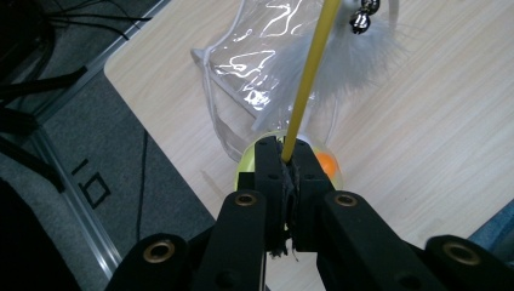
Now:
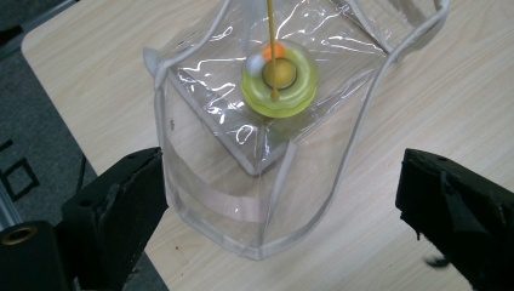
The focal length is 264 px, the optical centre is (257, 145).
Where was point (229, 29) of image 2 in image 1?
[249, 31]
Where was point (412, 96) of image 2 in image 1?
[408, 56]
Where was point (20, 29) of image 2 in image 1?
[85, 69]
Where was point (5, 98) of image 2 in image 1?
[79, 126]
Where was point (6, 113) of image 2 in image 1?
[81, 137]
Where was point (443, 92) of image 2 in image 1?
[436, 49]
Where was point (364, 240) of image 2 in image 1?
[380, 180]
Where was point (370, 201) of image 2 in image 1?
[381, 148]
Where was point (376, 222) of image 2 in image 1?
[389, 164]
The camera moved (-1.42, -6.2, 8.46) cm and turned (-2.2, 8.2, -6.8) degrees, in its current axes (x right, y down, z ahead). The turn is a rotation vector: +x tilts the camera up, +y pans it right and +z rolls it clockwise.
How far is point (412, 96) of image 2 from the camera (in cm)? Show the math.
Same point in image 1: (408, 56)
Lens distortion: small
With the camera's turn undone = (408, 56) rotated by (2.2, -8.2, 6.8) degrees = (372, 67)
Shift in x = 372 - 412 = -40 px
Pixels from centre = 372 - 257 = 115 px
Depth = (focal length * move right - pixels from centre * move ahead) / shift = (264 * (-1.42) - 115 * 8.46) / (-40) = (-374.88 - 972.9) / (-40) = -1347.78 / (-40) = 33.7 cm
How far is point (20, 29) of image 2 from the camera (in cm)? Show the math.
Same point in image 1: (85, 69)
Lens distortion: small
With the camera's turn undone = (85, 69) rotated by (2.2, -8.2, 6.8) degrees = (35, 24)
Shift in x = 35 - 20 = 15 px
Pixels from centre = 35 - 257 = -222 px
Depth = (focal length * move right - pixels from centre * move ahead) / shift = (264 * (-1.42) - (-222) * 8.46) / 15 = (-374.88 - (-1878.12)) / 15 = 1503.24 / 15 = 100.2 cm
